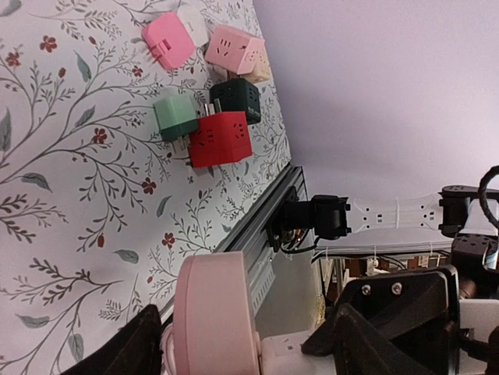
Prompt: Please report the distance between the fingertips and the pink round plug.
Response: 16 millimetres

